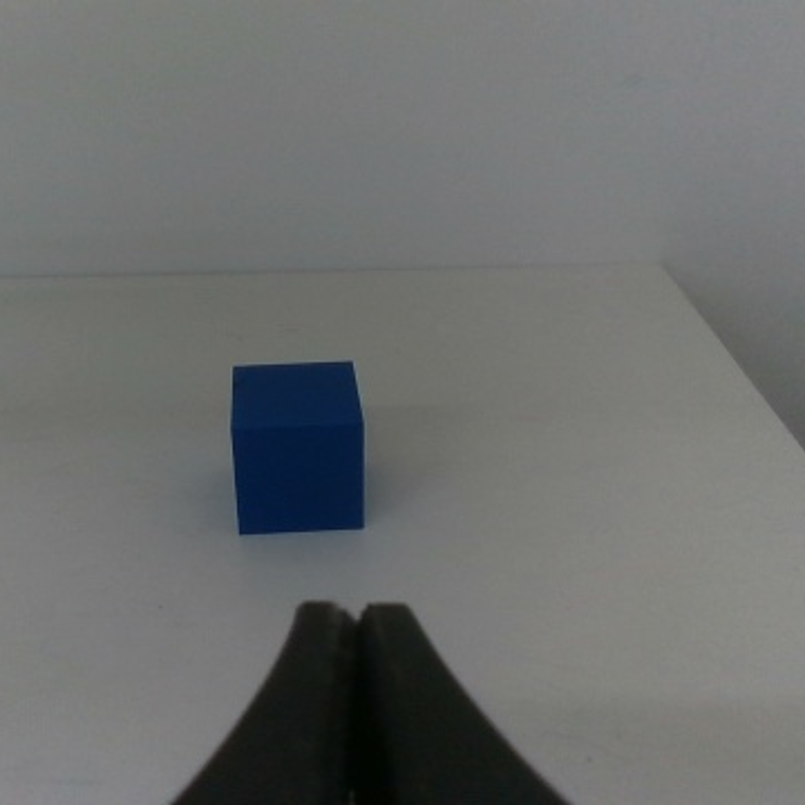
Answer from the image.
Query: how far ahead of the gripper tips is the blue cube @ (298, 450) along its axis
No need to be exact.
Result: 10 inches.
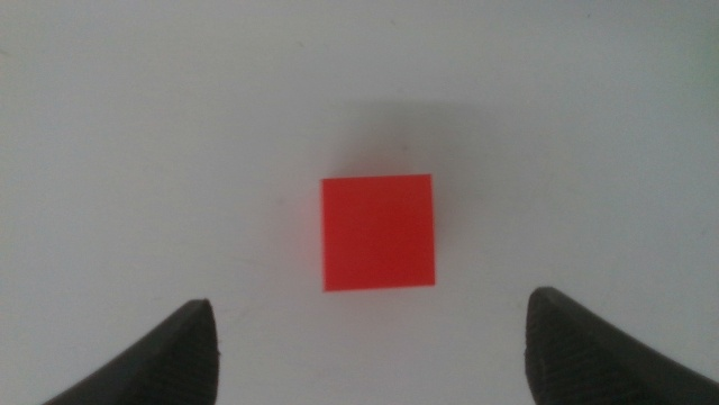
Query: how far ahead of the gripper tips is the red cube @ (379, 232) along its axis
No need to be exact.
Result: 4 inches.
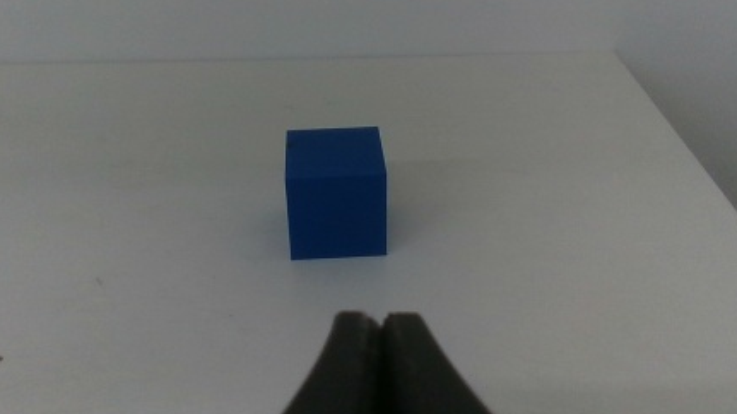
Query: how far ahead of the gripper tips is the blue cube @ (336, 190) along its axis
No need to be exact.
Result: 10 inches.
